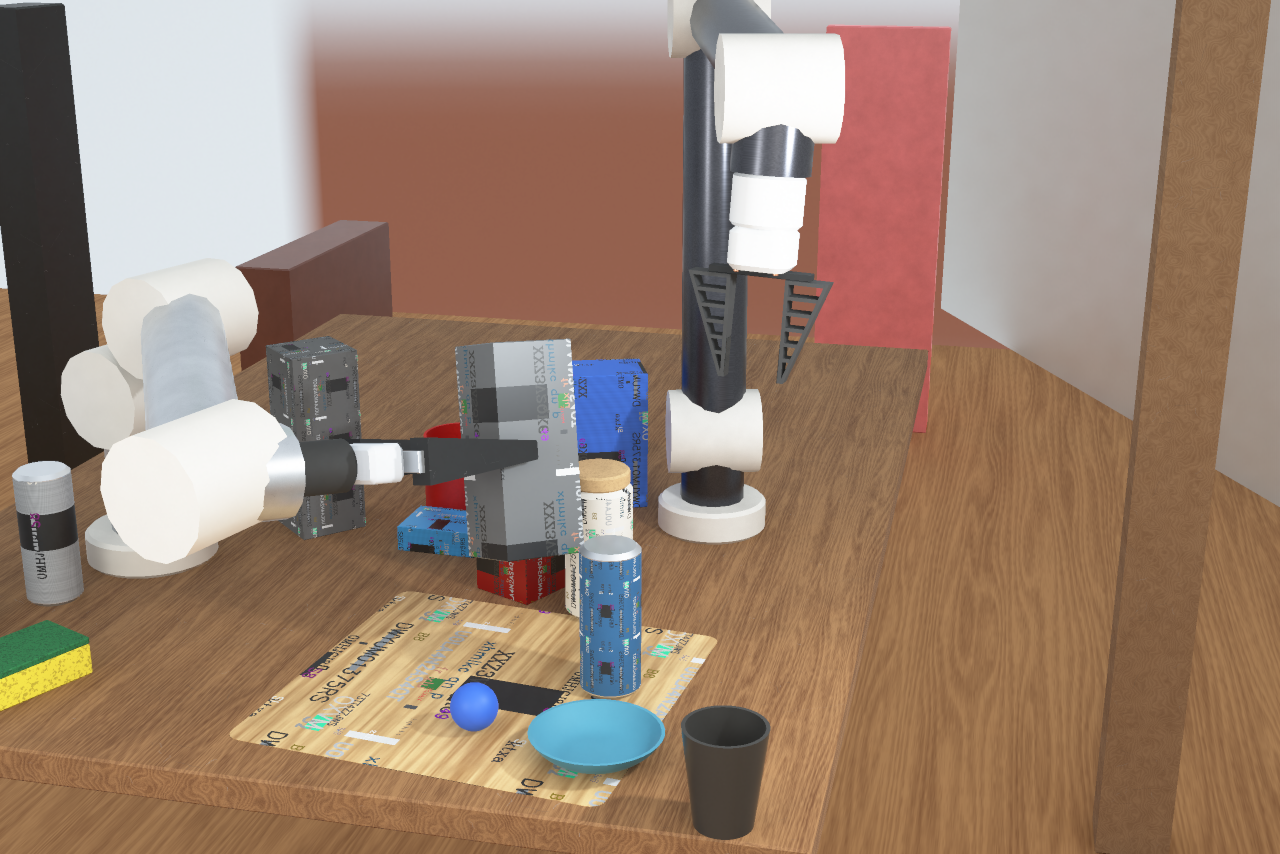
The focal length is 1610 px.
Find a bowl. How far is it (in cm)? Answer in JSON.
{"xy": [596, 735], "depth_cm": 131.4}
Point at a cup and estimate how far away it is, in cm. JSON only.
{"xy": [724, 768], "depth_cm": 114.8}
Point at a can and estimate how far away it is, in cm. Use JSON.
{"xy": [610, 616], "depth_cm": 135.4}
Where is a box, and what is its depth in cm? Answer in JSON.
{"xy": [318, 412], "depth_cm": 170.0}
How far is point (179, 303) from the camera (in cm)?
150.4
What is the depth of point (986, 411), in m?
5.07
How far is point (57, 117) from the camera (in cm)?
340.4
